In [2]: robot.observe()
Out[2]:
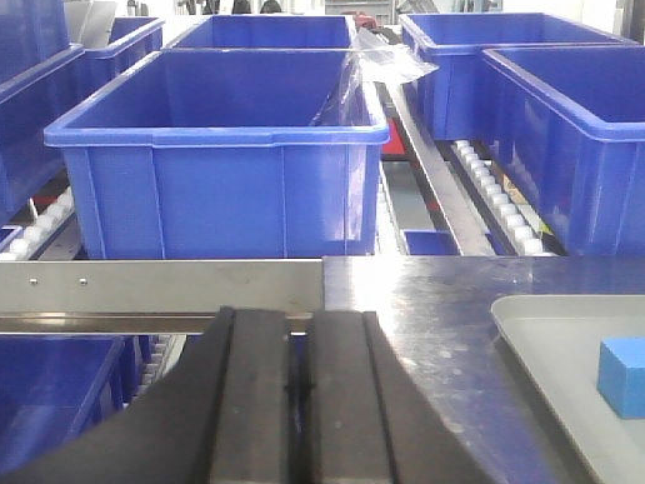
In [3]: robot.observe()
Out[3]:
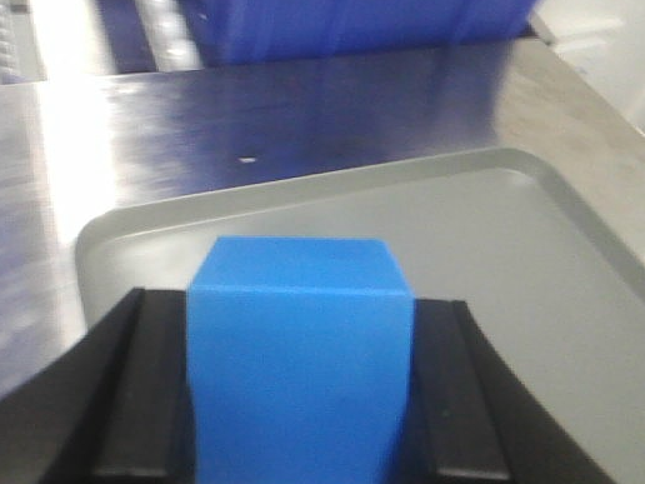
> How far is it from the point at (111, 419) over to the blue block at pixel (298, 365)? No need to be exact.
approximately 1 inch
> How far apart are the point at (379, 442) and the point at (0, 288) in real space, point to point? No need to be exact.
approximately 12 inches
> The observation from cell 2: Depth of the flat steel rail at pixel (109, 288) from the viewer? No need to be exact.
approximately 27 inches
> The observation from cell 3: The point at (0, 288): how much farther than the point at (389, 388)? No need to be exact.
approximately 9 inches
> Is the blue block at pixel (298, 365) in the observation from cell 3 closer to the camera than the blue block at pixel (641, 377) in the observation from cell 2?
yep
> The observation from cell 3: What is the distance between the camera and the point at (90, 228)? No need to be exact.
approximately 14 inches
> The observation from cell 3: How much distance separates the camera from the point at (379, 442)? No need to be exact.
approximately 4 inches
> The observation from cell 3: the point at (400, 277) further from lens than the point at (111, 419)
yep
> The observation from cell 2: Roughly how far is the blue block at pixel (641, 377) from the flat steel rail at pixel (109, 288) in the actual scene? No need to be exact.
approximately 21 inches
